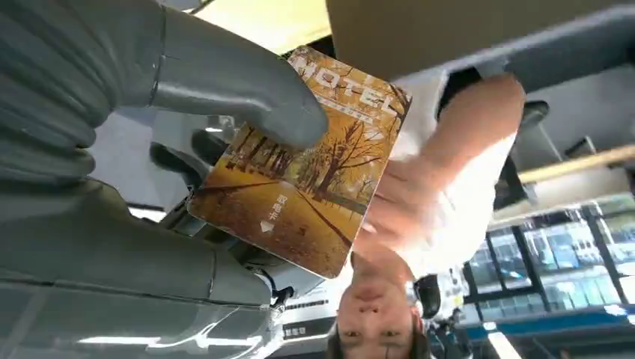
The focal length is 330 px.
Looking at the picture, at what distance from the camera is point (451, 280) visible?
68.85 inches

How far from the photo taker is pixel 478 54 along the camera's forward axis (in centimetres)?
16.2

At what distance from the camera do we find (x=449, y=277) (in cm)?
174.7

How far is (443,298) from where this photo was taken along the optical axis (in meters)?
1.75

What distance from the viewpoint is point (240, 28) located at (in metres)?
0.45
